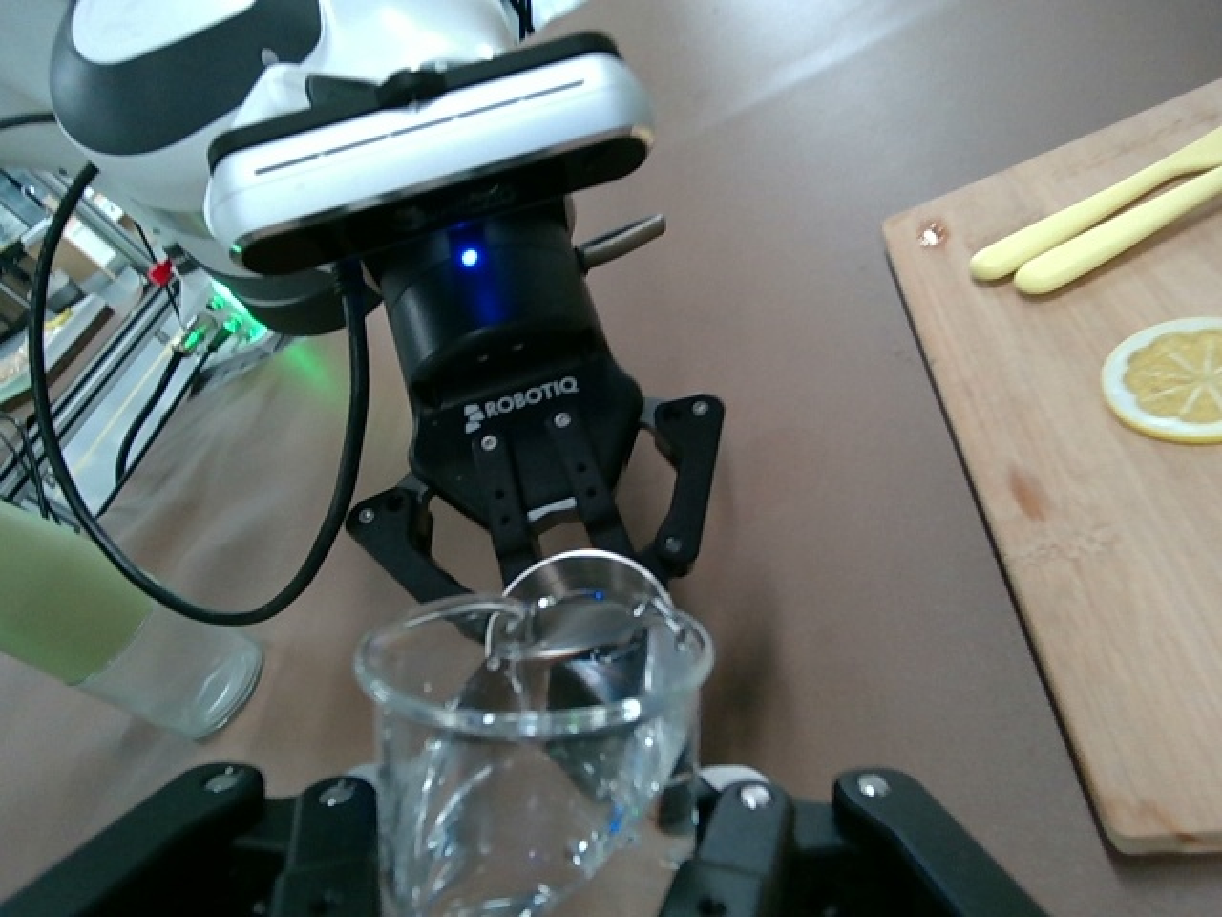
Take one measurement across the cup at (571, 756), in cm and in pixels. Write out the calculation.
True size ≈ 5.2 cm
Opposite edges: (379, 756), (680, 756)
Size in the image = 680 − 379 = 301 px
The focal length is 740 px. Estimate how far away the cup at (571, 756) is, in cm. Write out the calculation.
Depth = focal length × true size ÷ size in the image = 740 × 5.2 ÷ 301 = 12.8 cm
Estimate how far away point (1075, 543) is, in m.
0.250
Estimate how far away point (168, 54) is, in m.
0.264
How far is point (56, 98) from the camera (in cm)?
27.3
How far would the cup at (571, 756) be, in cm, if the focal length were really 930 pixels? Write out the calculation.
Depth = focal length × true size ÷ size in the image = 930 × 5.2 ÷ 301 = 16.1 cm
